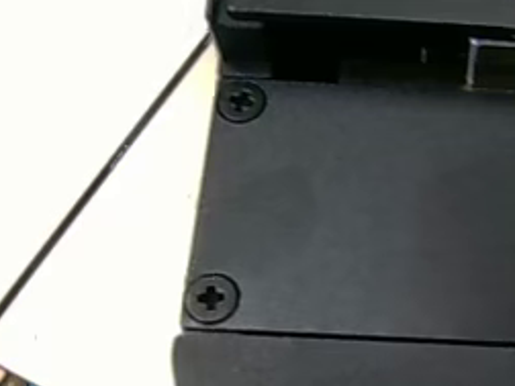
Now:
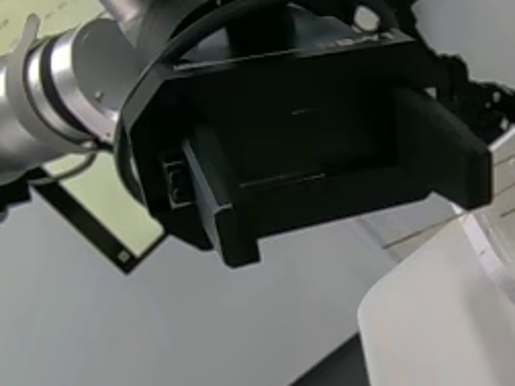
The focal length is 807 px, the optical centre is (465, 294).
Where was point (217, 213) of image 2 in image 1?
moved
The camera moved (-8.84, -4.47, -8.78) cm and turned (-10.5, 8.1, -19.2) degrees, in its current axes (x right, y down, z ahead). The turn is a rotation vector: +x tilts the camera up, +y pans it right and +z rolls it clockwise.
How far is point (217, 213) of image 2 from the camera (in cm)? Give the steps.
Match in image 1: it moved, so can't triangulate
Estimated depth ~ 23.2 cm
